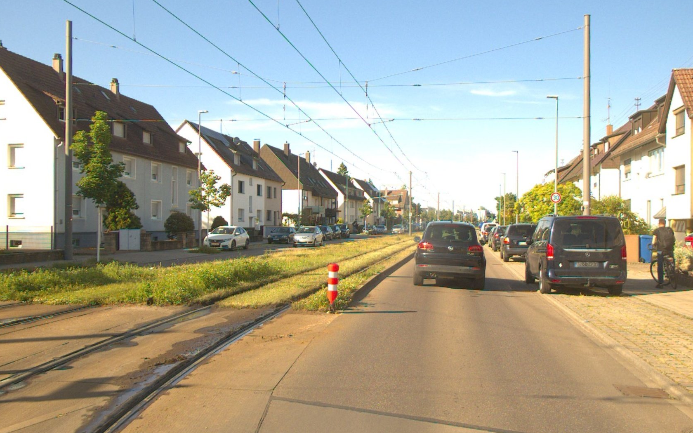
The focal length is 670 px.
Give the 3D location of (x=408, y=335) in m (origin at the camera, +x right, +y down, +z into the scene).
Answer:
(0.87, 1.59, 9.32)

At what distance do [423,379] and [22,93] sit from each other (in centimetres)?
3861

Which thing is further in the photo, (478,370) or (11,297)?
(11,297)

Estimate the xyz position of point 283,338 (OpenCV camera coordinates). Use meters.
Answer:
(-0.84, 1.56, 8.87)

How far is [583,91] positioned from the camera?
28425 millimetres

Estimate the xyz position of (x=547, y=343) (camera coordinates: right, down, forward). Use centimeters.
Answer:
(278, 168, 925)

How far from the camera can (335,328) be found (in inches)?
389

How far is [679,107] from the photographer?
33.0 metres

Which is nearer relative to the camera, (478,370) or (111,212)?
(478,370)

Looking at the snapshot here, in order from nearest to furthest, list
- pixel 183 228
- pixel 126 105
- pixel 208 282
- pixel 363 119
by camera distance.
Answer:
pixel 208 282
pixel 363 119
pixel 183 228
pixel 126 105

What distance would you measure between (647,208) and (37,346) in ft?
135

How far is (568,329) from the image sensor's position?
10.7 meters

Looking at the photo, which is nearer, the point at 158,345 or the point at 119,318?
the point at 158,345

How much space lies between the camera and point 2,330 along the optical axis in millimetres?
9383

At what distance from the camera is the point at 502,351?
8.55 meters

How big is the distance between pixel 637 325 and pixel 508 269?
15226 millimetres

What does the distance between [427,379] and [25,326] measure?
6.17m

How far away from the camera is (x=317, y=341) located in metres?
8.80

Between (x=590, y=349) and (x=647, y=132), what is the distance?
38250mm

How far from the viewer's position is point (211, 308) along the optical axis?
1188cm

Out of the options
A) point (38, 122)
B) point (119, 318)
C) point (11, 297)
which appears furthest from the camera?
point (38, 122)

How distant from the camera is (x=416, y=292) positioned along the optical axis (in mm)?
15764

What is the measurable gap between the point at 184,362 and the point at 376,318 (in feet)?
14.9
